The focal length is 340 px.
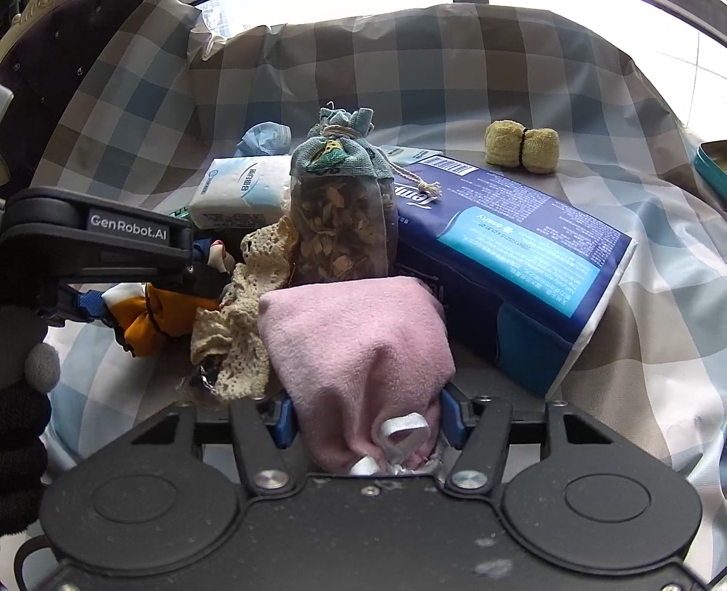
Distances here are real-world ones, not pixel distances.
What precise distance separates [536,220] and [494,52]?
1.257 ft

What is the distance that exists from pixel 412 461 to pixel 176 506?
0.287 ft

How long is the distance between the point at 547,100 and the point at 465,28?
15.8 centimetres

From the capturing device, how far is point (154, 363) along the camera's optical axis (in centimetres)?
19.6

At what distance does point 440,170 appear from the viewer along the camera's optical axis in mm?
208

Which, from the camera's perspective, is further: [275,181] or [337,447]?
[275,181]

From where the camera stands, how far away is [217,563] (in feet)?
0.112

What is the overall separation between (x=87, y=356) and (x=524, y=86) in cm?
60.0

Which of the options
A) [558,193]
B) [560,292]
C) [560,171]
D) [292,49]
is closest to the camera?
[560,292]

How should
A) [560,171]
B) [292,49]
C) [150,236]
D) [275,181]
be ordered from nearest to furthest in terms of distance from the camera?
[150,236], [275,181], [560,171], [292,49]

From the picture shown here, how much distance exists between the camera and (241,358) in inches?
5.96

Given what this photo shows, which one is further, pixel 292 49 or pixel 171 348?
pixel 292 49

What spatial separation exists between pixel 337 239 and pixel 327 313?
2.40 inches

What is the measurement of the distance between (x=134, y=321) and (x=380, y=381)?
0.160 meters

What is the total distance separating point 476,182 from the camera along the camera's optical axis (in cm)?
19.4

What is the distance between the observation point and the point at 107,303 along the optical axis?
16.2 cm

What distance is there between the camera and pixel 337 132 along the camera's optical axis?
168 millimetres

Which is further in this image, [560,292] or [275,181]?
[275,181]

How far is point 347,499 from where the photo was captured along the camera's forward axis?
0.052m

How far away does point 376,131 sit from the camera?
435 mm

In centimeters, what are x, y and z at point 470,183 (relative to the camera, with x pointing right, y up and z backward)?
(6.0, 7.1, -19.3)

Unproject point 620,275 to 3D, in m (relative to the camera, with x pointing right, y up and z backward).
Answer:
(0.120, 0.012, -0.133)

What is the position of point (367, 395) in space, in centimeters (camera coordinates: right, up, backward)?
(-0.2, -3.2, -11.1)
